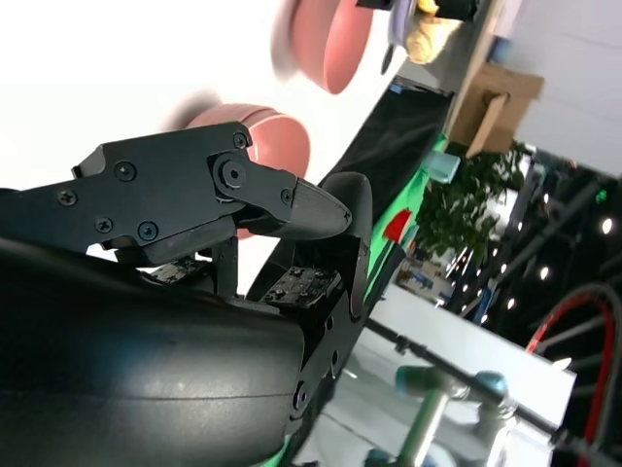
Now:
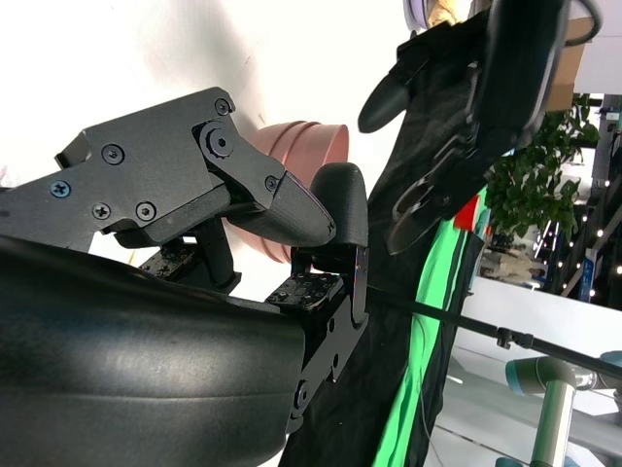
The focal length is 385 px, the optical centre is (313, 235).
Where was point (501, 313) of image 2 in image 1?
[405, 321]
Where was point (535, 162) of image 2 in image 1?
[467, 192]
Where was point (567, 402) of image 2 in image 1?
[440, 409]
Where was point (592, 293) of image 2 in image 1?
[484, 318]
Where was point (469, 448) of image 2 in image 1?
[348, 437]
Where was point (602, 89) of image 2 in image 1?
[539, 142]
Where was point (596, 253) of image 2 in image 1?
[496, 284]
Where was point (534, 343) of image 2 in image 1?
[425, 354]
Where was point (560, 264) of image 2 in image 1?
[465, 287]
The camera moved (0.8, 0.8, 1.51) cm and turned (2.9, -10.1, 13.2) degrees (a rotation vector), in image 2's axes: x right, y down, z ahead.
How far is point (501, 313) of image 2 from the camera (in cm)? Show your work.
In image 1: (405, 321)
Lens distortion: small
Corrected for the turn = (405, 321) rotated by (-2.9, 10.1, -13.2) degrees = (503, 315)
Shift in x = 503 - 501 = 2 px, too small to triangulate
Estimated depth ≈ 200.5 cm
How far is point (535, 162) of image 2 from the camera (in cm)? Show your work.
In image 1: (467, 192)
Lens distortion: small
Corrected for the turn = (467, 192) rotated by (-2.9, 10.1, -13.2) degrees = (537, 164)
Shift in x = 537 - 535 = 2 px, too small to triangulate
Estimated depth ≈ 343.7 cm
